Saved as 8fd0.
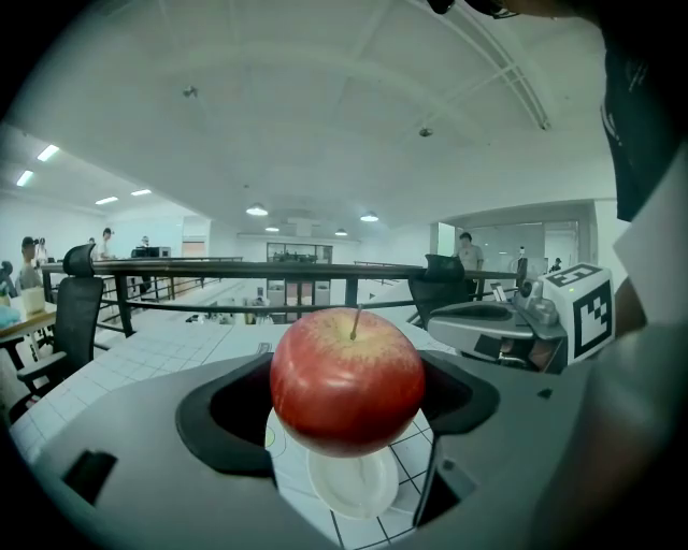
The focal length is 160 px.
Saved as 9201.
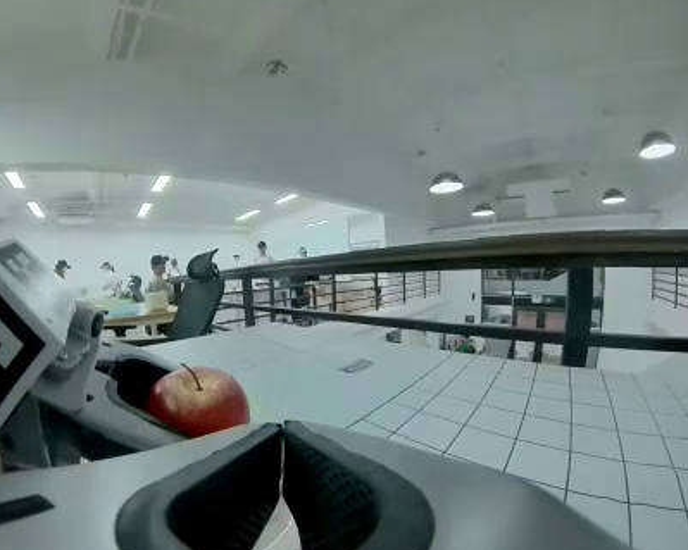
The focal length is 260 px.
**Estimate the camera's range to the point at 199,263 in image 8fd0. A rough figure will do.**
2 feet

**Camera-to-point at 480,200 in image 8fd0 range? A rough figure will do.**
8 feet

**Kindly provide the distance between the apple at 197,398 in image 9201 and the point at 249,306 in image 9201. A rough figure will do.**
4 feet

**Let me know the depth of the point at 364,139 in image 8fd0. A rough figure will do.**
8 feet

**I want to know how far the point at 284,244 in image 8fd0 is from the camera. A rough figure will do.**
18 feet

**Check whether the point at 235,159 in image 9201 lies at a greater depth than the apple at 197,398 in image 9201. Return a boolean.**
True

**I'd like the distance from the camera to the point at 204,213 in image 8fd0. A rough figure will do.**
10 feet

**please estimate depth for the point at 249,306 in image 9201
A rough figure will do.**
5 feet

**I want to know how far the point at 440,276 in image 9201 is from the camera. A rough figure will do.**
24 feet

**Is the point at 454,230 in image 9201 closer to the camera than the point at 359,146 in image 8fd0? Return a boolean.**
False

